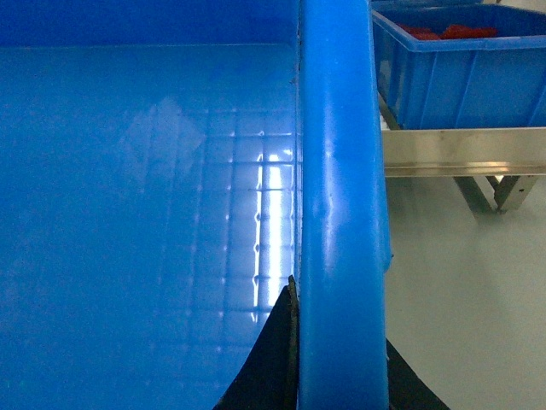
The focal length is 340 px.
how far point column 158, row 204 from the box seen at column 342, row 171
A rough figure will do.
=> Close to 20 centimetres.
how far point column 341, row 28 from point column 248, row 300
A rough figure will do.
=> Close to 17 centimetres.
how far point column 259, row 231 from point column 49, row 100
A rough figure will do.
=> Close to 20 centimetres.
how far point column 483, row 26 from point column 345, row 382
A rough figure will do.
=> Close to 119 centimetres.
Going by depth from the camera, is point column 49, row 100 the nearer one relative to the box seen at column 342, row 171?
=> no
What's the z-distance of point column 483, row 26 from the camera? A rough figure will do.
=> Point column 483, row 26 sits about 95 centimetres away.
